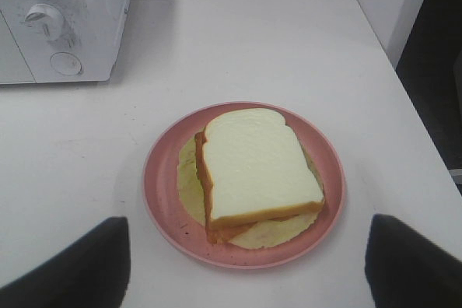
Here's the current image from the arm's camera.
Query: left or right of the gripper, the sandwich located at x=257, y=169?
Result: right
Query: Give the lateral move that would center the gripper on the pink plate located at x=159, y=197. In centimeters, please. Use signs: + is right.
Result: -8.6
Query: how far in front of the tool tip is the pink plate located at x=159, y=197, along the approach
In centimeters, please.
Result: 25.2
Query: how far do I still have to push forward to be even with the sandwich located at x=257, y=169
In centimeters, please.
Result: 23.8
